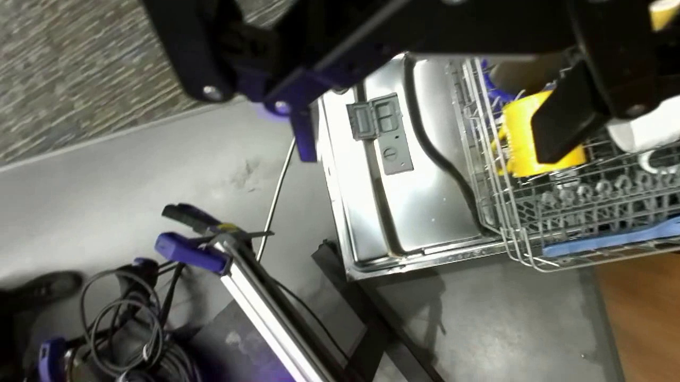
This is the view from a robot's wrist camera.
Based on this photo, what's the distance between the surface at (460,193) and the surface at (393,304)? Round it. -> 15 cm
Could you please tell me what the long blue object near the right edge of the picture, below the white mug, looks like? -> It looks like a long blue plastic utensil, lying along the edge of the rack.
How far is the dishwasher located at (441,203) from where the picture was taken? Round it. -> 45 cm
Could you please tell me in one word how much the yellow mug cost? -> Unknown
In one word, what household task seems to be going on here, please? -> Dishwashing
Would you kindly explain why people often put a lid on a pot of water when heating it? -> A lid keeps the heat and steam in, so the water boils sooner.
